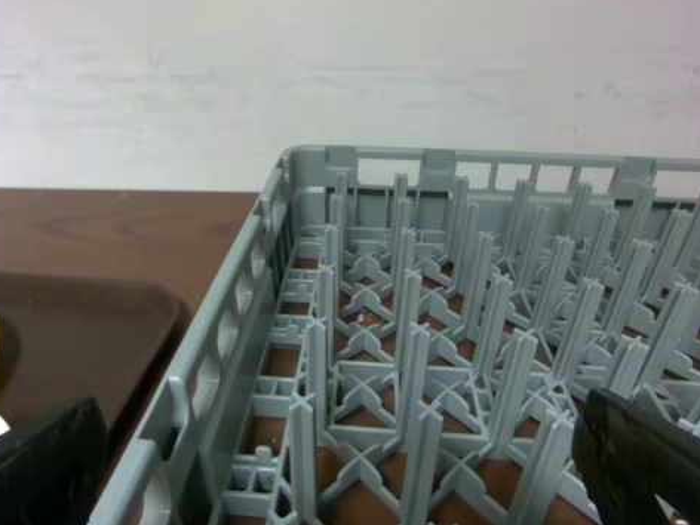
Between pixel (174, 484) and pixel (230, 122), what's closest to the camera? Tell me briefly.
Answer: Looks like pixel (174, 484).
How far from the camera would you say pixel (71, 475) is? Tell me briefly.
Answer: Around 3.2 in.
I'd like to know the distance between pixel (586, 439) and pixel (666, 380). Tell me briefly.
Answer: They're about 11.3 in apart.
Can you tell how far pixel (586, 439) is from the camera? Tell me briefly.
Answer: 3.9 in from the camera.
